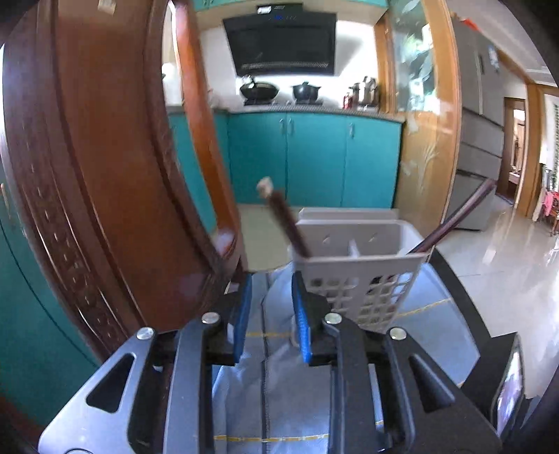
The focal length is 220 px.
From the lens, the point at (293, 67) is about 1516 mm away.
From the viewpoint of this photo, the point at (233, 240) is 331 mm away.
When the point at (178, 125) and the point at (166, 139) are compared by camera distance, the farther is the point at (178, 125).
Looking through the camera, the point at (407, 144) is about 1220 mm away.
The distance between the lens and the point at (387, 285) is 201 mm.
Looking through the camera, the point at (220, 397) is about 172 mm away.
